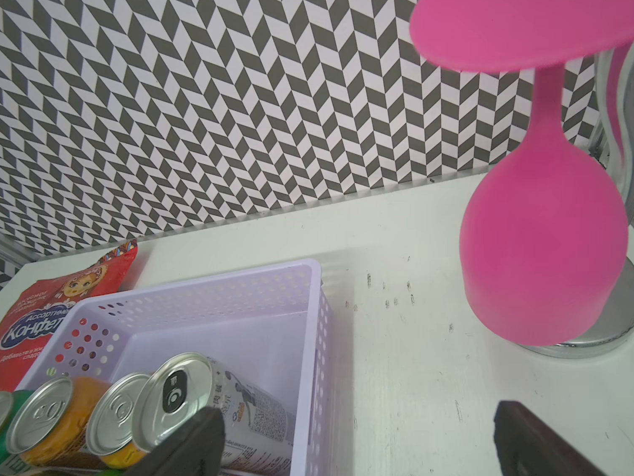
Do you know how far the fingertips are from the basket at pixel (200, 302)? 319 mm.
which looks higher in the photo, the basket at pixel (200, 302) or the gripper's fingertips The basket at pixel (200, 302).
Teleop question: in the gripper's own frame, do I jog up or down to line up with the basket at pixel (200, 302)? Down.
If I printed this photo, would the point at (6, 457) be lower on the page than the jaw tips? Yes.
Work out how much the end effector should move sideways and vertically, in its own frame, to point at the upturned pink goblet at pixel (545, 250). Right by 89 mm, then up by 33 mm.
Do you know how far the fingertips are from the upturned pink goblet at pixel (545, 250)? 107 mm.
